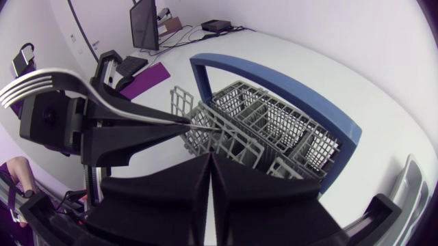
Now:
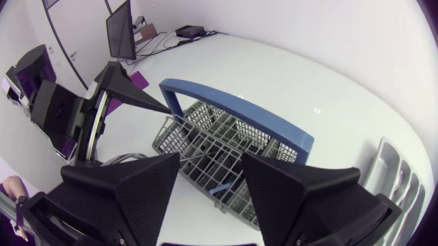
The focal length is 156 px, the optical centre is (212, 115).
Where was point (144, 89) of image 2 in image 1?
[164, 81]
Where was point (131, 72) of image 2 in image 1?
[152, 62]
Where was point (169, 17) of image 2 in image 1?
[195, 11]
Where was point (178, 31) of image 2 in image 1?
[204, 25]
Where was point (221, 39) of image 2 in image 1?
[248, 35]
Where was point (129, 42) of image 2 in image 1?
[152, 32]
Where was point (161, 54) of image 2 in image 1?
[185, 46]
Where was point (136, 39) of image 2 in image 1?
[160, 32]
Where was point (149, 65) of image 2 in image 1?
[172, 57]
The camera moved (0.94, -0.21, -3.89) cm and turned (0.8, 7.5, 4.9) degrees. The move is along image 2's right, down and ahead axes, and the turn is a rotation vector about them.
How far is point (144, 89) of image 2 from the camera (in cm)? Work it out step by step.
In image 1: (164, 81)
Lens distortion: too large to triangulate
Estimated depth ≈ 63.3 cm
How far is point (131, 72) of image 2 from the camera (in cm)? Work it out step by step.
In image 1: (152, 62)
Lens distortion: too large to triangulate
Estimated depth ≈ 83.2 cm
